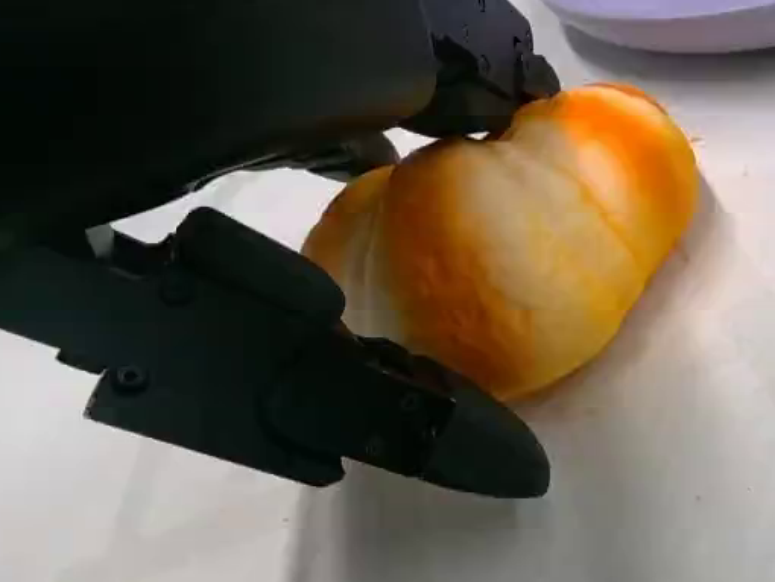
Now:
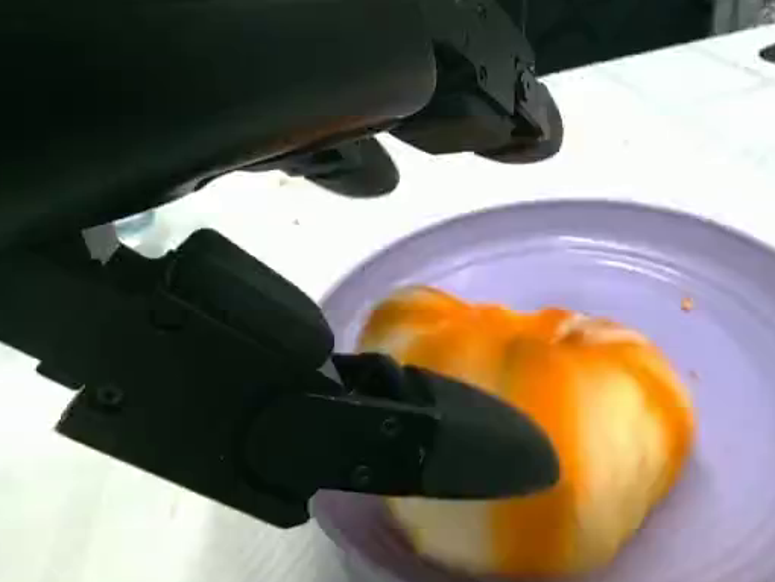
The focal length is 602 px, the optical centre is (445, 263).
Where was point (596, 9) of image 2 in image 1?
out of view
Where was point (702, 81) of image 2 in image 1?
out of view
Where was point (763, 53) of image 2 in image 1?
out of view
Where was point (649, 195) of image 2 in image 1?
out of view
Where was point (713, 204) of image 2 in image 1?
out of view
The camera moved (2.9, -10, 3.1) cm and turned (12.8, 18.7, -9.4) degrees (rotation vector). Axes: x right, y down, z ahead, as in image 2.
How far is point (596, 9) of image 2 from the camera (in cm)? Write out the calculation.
In image 1: out of view, so can't triangulate
Depth by eye: about 79.5 cm
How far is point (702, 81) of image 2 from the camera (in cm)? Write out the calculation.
In image 1: out of view, so can't triangulate
Depth by eye: about 48.6 cm
